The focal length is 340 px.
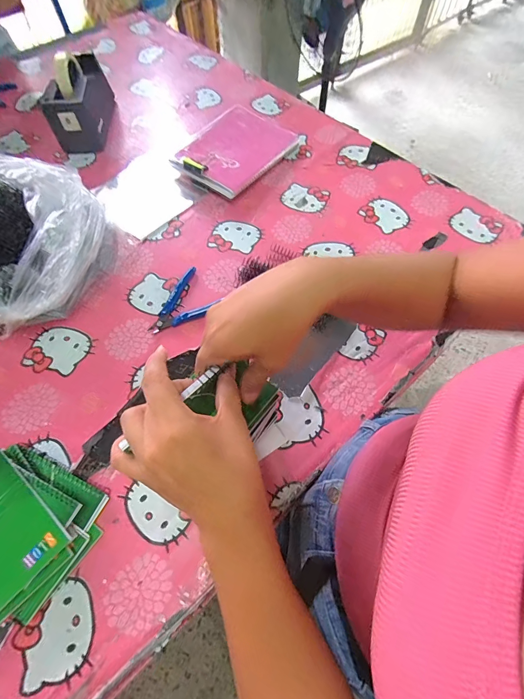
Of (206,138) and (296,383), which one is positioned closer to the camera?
(296,383)

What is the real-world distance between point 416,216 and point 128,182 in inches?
21.93

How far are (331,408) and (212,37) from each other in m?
2.701

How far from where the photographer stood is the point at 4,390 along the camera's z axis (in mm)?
443

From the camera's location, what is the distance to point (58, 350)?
0.469 meters

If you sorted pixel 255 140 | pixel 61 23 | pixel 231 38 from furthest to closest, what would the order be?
pixel 231 38, pixel 61 23, pixel 255 140

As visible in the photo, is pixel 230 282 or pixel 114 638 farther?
pixel 230 282

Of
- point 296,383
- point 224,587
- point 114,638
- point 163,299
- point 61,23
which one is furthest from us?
point 61,23

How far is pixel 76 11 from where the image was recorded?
128.0cm

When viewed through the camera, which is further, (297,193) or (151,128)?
(151,128)

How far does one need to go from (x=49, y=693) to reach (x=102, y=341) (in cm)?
36.4

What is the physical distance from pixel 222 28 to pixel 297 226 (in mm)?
1821

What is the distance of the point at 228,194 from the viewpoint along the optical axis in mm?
589

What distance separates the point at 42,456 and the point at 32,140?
672mm

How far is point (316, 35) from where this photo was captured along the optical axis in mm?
1442

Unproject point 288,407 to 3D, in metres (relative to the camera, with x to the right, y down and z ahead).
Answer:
(0.034, 0.073, 0.428)

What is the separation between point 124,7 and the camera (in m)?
1.208

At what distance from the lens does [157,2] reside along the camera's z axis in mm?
1296

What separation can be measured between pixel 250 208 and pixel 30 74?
75.3 centimetres

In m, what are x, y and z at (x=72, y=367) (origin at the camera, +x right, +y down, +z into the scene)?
(-0.256, 0.024, 0.459)

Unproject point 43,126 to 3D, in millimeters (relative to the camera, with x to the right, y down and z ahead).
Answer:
(-454, -463, 704)

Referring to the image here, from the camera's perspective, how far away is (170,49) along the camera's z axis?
2.914 feet

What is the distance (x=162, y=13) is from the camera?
133.4 centimetres
